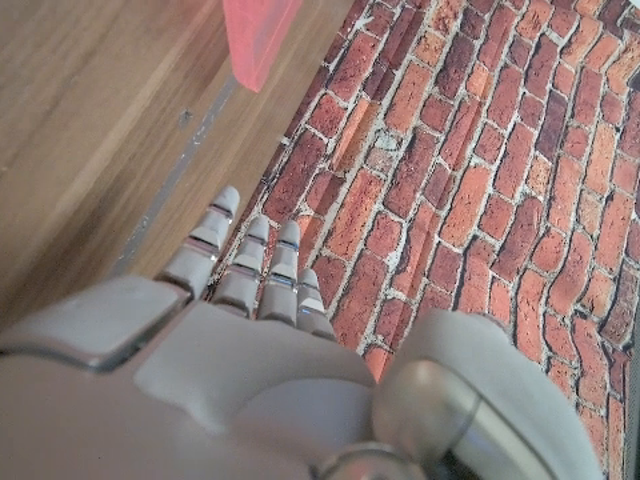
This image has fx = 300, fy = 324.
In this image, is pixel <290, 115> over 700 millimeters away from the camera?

no

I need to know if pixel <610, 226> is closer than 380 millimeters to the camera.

no

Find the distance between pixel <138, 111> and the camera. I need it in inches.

7.2 inches

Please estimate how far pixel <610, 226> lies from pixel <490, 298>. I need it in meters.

0.358 meters

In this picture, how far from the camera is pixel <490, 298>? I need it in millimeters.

590 millimeters

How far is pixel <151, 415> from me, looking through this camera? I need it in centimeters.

5.0 centimeters

